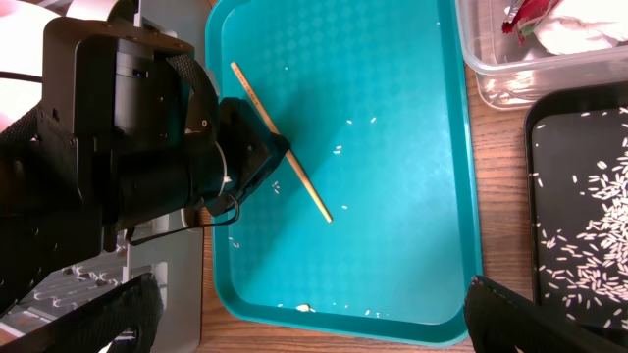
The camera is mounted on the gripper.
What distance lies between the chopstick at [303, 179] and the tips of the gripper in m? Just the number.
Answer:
0.265
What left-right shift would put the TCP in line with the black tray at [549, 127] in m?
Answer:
right by 0.195
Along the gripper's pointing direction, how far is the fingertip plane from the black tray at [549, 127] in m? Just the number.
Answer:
0.181
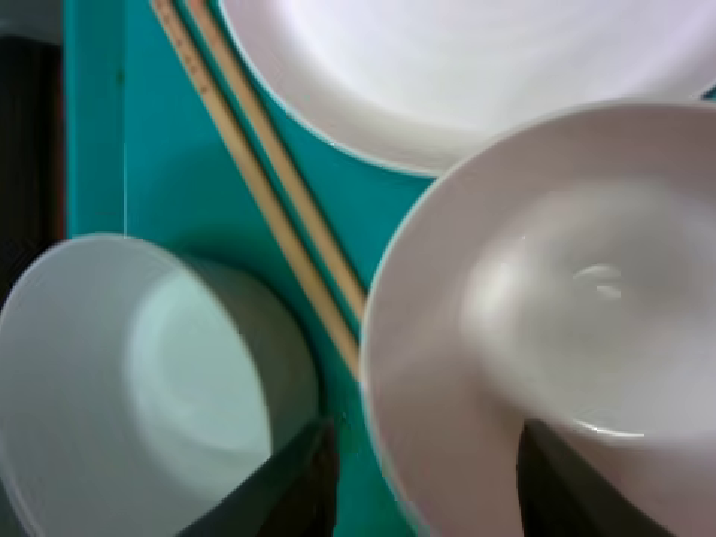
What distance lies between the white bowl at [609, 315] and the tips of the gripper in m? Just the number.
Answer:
0.073
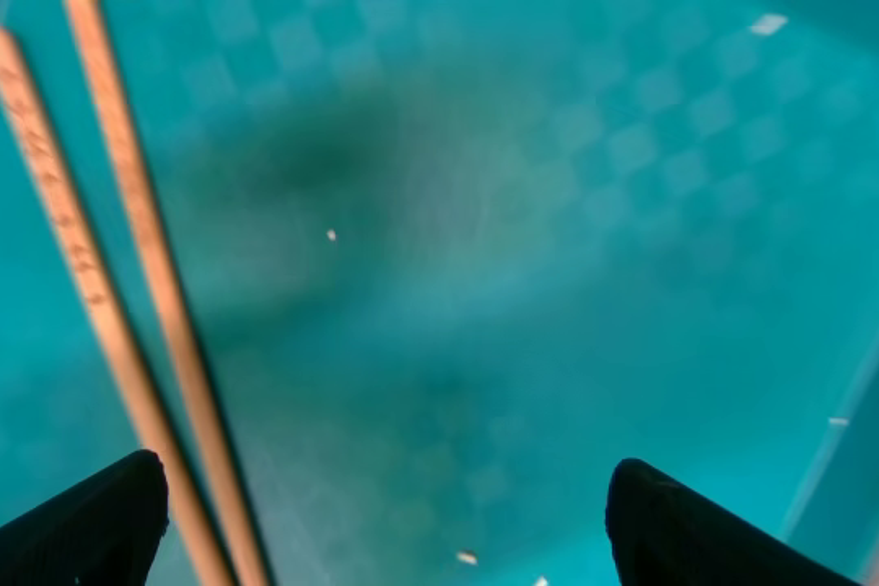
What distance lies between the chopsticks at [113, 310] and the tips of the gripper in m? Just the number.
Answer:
0.093
